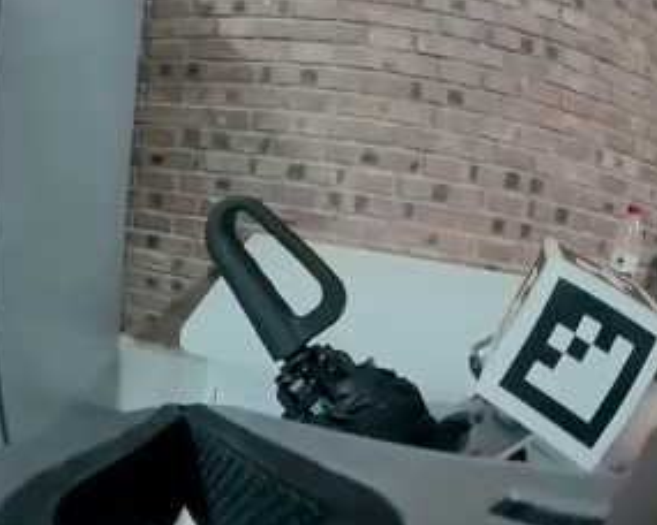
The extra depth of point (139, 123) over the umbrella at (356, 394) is 0.58 metres.
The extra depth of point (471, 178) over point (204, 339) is 0.60 metres.
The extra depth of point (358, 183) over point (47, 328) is 0.42 metres.
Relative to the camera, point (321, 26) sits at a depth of 0.79 metres.
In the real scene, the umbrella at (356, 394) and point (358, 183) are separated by 0.74 metres, point to point.
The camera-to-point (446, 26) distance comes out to 0.83 metres.
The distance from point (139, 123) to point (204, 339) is 0.74 metres.
